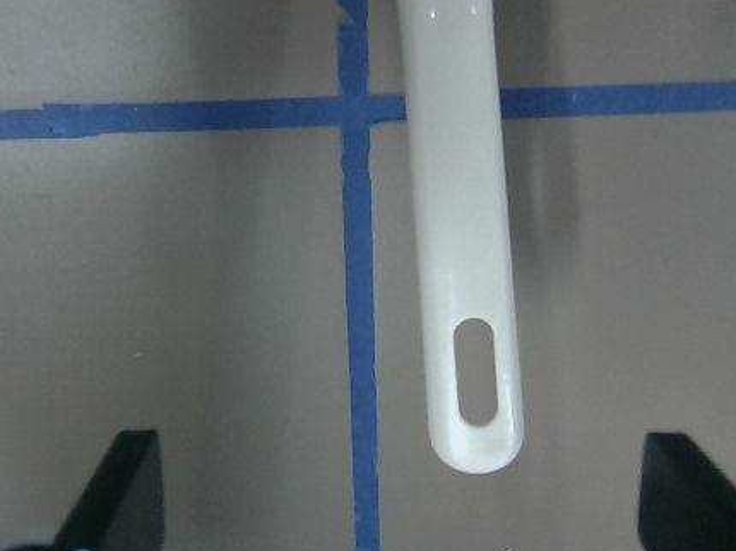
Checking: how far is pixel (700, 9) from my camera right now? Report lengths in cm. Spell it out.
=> Twenty-five centimetres.
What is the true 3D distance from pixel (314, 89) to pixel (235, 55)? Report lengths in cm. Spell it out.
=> Three centimetres.
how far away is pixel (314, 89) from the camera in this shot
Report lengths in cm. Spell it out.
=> Twenty-six centimetres.
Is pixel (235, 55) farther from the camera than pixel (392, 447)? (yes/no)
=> No.
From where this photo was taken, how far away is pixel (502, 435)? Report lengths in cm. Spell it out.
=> Twenty-one centimetres.
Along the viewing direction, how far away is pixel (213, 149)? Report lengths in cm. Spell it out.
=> Twenty-seven centimetres.
